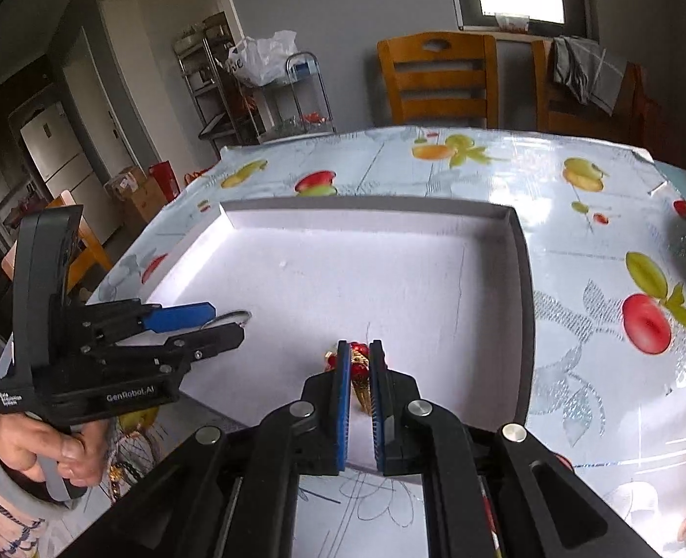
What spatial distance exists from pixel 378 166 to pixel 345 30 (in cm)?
95.4

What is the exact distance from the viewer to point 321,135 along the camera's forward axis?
47.3 centimetres

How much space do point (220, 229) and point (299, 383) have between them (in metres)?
0.21

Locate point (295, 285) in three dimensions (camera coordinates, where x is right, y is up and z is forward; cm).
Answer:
(-3.8, -0.5, 23.8)

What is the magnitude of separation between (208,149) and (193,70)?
733 mm

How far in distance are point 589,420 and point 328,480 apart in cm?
15.0

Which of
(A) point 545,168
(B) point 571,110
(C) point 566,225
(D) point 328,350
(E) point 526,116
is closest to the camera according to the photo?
(D) point 328,350

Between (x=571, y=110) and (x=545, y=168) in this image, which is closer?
(x=545, y=168)

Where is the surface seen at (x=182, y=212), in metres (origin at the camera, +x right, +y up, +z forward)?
(-0.254, 0.104, 0.419)

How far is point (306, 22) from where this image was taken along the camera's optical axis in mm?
864

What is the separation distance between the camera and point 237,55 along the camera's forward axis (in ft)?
2.74

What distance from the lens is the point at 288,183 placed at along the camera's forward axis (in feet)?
1.24

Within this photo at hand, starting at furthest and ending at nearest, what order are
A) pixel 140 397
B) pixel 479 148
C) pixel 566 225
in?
pixel 479 148
pixel 566 225
pixel 140 397

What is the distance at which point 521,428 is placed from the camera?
0.06 meters

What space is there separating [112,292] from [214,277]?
200 millimetres

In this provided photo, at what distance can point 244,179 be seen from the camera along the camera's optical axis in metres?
0.43

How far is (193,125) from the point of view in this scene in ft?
6.63

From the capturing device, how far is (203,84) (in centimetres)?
183.7

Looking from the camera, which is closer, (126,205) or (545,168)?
(545,168)

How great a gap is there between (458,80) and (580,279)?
965mm

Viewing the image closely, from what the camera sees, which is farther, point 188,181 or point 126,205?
point 188,181

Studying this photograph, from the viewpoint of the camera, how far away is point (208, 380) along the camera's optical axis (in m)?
0.19

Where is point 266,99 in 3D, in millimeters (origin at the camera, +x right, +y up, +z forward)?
(-378, 856, 1226)
